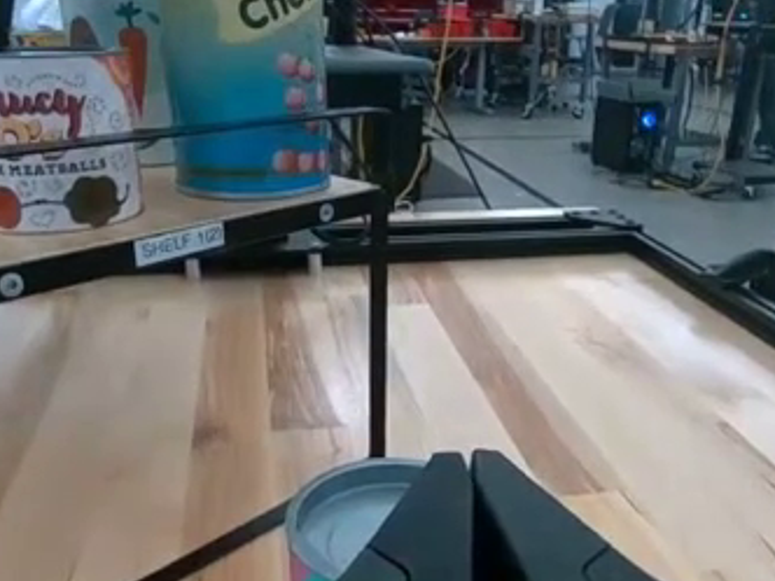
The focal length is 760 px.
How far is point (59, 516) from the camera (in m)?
0.359
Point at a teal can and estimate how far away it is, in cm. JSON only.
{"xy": [339, 516], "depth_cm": 23.4}
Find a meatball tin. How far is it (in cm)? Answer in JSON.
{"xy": [40, 143], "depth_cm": 23.0}
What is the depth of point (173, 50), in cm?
29.0
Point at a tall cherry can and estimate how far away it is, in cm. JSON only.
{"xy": [241, 64], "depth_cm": 28.9}
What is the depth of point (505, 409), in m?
0.459
